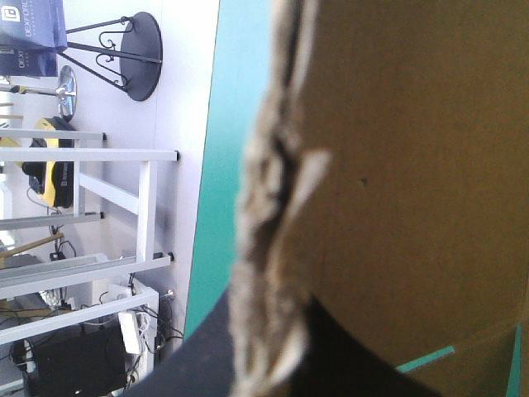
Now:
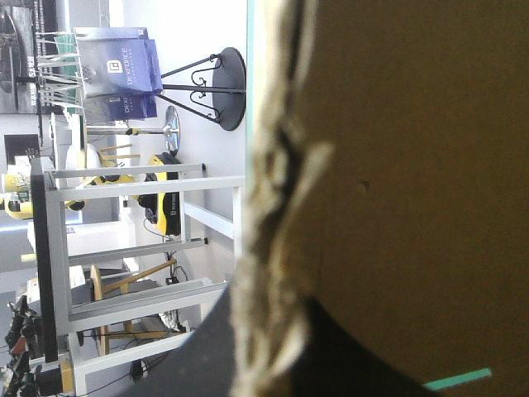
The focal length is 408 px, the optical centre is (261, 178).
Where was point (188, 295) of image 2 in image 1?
[80, 272]
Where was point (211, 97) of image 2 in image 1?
[119, 62]
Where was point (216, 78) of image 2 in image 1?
[126, 42]
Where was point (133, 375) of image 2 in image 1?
[14, 355]
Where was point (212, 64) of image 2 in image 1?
[122, 26]
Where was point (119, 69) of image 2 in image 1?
[16, 18]
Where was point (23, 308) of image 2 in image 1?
out of view
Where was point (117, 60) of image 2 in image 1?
[15, 7]
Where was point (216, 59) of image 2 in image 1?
[128, 23]
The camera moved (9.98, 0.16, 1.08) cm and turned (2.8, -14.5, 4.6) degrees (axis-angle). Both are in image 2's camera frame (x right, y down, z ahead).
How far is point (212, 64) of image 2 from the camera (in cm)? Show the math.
Match in image 1: (122, 26)
Lens distortion: small
Without the rotation = (122, 26) rotated by (-2.8, 14.5, -4.6) degrees = (221, 63)
Disparity in x = 221 - 212 = 9 px, too small to triangulate
Estimated depth: about 349.1 cm
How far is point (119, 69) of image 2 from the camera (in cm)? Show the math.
Match in image 1: (16, 18)
Lens distortion: small
Without the rotation = (16, 18) rotated by (-2.8, 14.5, -4.6) degrees = (133, 70)
Disparity in x = 133 - 119 = 14 px
Pixels from centre = 133 - 261 = -128 px
Depth = (focal length * move right - pixels from centre * move ahead) / disparity = (408 * 9.98 - (-128) * 1.08) / 14 = (4071.84 - (-138.24)) / 14 = 4210.08 / 14 = 300.7 cm
